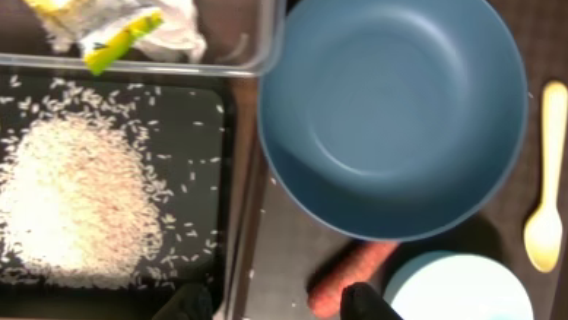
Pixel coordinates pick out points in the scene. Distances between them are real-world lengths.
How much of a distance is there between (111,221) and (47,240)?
53 millimetres

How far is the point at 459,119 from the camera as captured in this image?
1.301 ft

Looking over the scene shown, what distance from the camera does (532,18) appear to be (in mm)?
401

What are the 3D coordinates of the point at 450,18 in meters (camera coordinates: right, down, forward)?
(0.132, -0.112, 0.374)

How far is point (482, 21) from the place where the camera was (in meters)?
0.36

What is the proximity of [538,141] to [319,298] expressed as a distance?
232 mm

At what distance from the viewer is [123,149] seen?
375 mm

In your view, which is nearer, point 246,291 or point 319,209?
point 319,209

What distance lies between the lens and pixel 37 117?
364 millimetres

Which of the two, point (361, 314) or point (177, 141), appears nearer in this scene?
point (361, 314)

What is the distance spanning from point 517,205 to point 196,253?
0.28m

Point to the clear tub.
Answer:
[238, 41]

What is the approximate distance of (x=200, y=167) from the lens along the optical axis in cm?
38.4

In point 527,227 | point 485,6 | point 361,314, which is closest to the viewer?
point 361,314

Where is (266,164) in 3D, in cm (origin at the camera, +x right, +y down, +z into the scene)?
(-1.5, 0.3, 38.9)

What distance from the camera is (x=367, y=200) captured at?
38.4 cm

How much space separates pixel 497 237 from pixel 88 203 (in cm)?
34.6

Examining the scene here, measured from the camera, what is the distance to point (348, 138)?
0.39 metres
